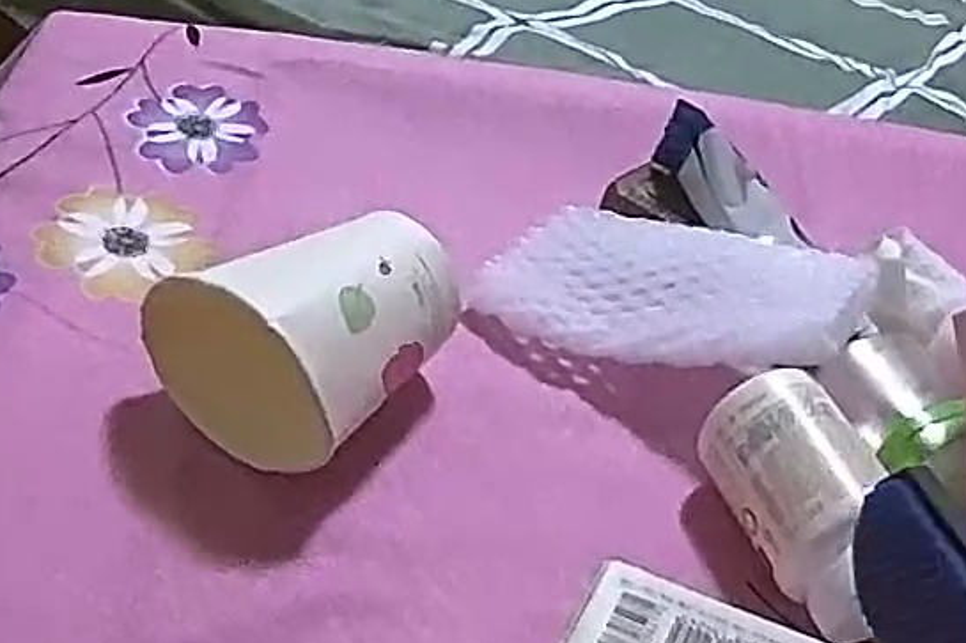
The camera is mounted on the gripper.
**If a box is put right beside the tipped paper cup on its right-hand side in the picture, is it horizontally closer to the white bottle at pixel (784, 468) than the tipped paper cup is?**
yes

**If this photo were rotated a quarter turn counterclockwise, would the white bottle at pixel (784, 468) end up below or above the tipped paper cup?**
above

